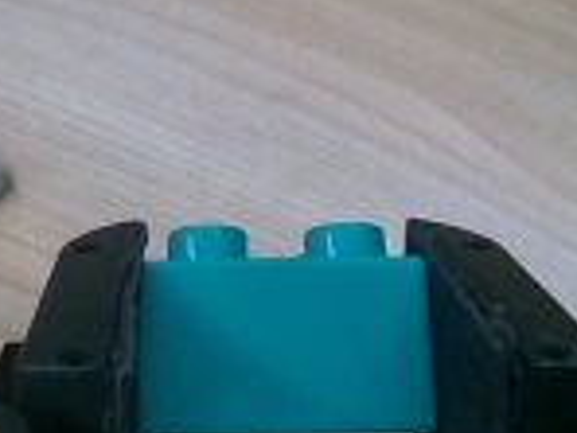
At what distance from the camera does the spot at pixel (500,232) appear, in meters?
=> 0.24
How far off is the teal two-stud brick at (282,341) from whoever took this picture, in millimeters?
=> 94
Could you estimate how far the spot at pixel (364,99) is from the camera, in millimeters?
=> 256
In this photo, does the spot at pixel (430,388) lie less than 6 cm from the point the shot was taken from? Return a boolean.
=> false
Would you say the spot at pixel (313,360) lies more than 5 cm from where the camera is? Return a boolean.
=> true
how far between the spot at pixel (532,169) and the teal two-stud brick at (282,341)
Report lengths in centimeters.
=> 17
